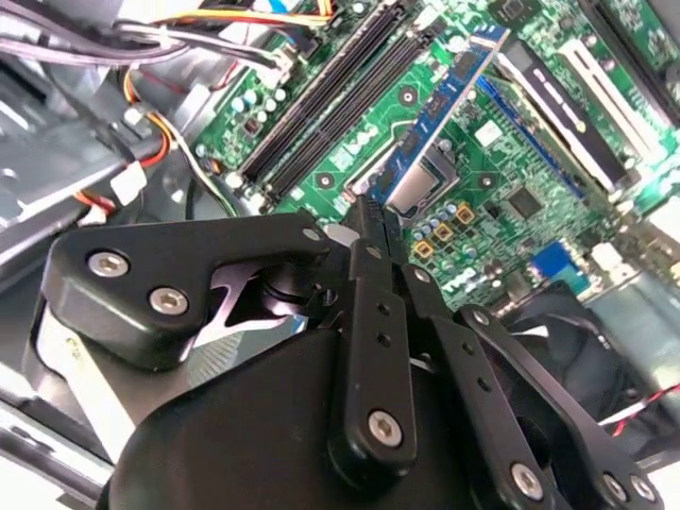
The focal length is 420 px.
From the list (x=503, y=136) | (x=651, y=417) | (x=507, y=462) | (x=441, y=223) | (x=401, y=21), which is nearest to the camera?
(x=507, y=462)

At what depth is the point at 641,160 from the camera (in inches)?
10.17

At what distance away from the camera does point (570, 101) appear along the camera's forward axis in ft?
0.605

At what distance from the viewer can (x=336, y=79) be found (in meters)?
0.249

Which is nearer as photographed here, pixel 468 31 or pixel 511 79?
pixel 511 79

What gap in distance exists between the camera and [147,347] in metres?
0.069

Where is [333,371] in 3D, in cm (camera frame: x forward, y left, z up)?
(8.0, 0.1, -2.3)

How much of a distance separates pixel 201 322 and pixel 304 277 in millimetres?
43

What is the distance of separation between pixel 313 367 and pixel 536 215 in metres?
0.249

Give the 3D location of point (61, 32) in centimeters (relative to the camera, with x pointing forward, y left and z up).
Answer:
(18.0, 12.0, 9.5)

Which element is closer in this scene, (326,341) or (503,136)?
(326,341)

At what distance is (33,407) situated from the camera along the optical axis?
0.201m

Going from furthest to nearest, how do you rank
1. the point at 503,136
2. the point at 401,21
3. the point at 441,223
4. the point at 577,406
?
the point at 441,223
the point at 503,136
the point at 401,21
the point at 577,406

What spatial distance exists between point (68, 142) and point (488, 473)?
0.225 metres

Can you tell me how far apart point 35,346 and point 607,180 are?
0.739ft

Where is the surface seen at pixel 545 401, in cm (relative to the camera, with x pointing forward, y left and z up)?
(9.9, -4.9, -3.6)

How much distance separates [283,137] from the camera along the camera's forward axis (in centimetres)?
26.8

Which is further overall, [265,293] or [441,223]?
[441,223]

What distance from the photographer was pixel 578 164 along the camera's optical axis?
0.195 meters

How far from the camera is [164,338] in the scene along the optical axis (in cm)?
6.9

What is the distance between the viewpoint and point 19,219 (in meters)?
0.161

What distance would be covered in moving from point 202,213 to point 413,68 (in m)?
0.181

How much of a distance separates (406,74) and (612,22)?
11.0 centimetres
